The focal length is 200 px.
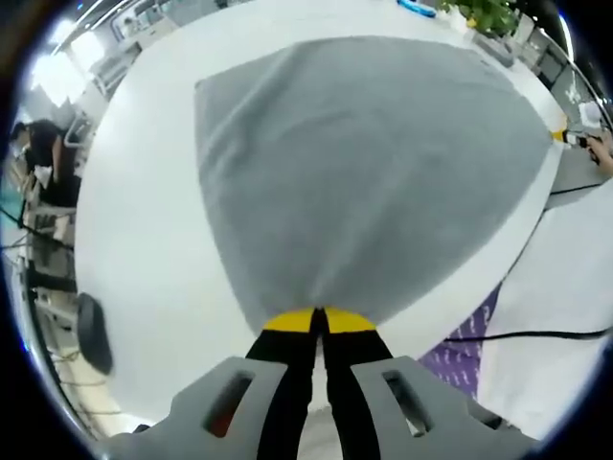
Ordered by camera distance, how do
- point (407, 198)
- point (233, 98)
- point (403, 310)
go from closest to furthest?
1. point (403, 310)
2. point (407, 198)
3. point (233, 98)

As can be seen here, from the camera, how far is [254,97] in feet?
0.636

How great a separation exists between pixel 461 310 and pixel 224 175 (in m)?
0.232

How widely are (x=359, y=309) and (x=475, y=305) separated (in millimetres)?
107

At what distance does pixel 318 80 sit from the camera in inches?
7.84

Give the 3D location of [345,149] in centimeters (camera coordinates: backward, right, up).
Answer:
(-16.8, 2.7, 6.4)

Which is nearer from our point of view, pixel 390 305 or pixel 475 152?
pixel 390 305

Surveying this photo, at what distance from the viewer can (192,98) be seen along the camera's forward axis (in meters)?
0.206

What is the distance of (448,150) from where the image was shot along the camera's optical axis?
0.552 feet

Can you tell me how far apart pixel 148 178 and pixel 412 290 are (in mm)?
281

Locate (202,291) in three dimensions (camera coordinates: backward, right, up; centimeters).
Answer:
(-13.6, -8.8, -5.3)

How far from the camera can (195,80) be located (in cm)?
22.2

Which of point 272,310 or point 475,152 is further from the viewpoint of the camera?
point 475,152

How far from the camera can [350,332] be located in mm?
85

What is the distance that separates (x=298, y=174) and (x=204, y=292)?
12.1cm

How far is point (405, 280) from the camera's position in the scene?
134 millimetres

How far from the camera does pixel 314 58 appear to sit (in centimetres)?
21.7

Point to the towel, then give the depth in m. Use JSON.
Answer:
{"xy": [364, 181], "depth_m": 0.158}
